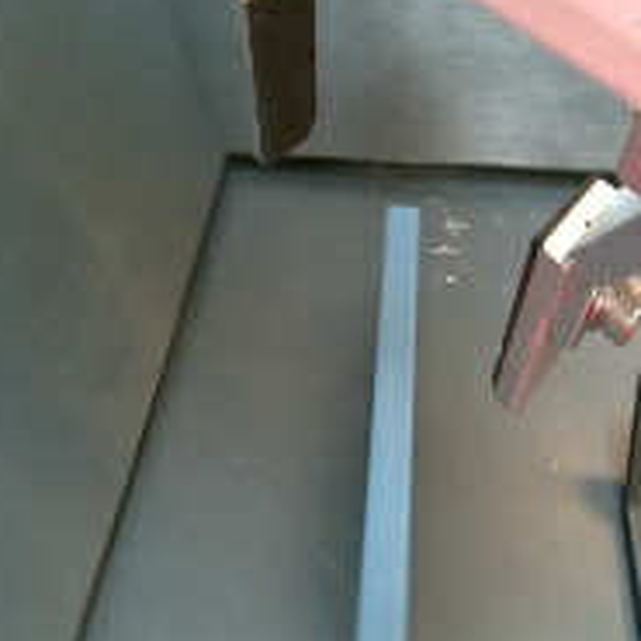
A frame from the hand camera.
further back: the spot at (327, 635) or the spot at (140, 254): The spot at (140, 254).
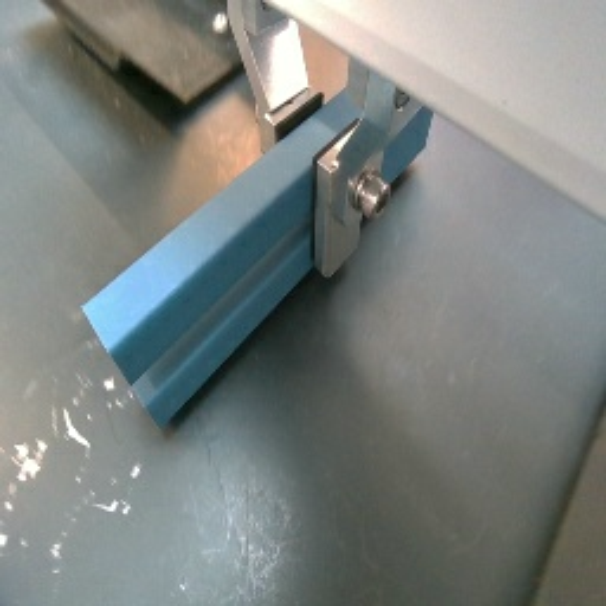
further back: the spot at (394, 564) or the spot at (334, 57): The spot at (334, 57).
